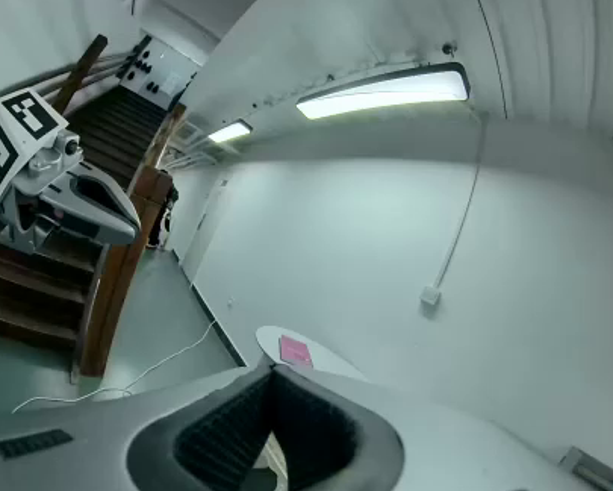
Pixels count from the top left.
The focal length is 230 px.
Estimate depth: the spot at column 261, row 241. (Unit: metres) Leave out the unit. 2.36
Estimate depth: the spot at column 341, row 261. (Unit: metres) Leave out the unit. 1.63
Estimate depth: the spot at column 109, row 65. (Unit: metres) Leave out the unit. 2.25
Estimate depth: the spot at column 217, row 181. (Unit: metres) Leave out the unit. 3.95
